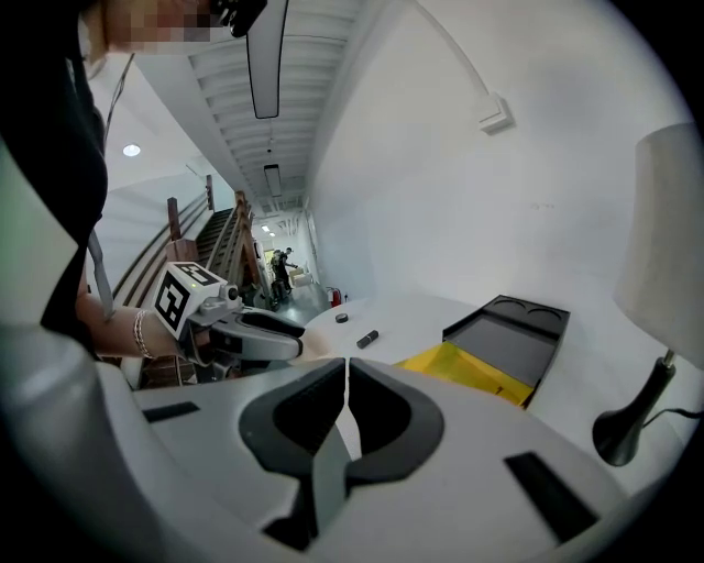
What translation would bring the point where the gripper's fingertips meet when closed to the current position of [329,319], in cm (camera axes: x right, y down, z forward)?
(-7.3, 12.6, 56.0)

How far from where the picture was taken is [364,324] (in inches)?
22.28

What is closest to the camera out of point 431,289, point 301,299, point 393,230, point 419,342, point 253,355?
point 253,355

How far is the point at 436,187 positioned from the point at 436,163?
0.092m

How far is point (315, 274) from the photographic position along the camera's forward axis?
3892 mm

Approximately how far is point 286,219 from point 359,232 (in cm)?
323.6

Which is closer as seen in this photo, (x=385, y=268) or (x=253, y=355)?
(x=253, y=355)

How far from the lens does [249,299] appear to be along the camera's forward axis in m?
2.110

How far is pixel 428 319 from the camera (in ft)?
1.666

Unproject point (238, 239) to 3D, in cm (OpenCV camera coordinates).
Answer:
(-164.1, -54.7, 216.0)

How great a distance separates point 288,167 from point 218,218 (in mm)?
2398

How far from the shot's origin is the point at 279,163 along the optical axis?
92.25 inches

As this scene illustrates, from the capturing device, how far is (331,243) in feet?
7.201

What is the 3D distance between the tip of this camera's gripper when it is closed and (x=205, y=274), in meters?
0.216

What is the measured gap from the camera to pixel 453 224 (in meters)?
0.520

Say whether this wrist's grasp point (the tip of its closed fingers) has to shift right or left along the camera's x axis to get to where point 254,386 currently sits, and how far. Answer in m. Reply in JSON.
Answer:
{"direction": "left", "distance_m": 0.033}

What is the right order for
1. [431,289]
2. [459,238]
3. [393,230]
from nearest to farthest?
1. [459,238]
2. [431,289]
3. [393,230]

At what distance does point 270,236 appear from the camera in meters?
3.933

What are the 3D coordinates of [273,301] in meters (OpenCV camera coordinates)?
(-1.629, 0.559, 3.368)

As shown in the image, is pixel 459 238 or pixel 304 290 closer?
pixel 459 238

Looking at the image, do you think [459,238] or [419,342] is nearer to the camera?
[419,342]

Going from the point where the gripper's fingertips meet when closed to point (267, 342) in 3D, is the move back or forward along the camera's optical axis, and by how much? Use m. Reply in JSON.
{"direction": "forward", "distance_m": 0.050}

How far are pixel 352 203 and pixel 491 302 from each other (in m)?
1.207

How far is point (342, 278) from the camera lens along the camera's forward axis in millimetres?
2054

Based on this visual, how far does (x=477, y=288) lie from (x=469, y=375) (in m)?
0.343

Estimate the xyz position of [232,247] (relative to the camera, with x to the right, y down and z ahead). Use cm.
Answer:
(-150.2, -36.3, 187.1)

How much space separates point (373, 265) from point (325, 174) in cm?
137.3
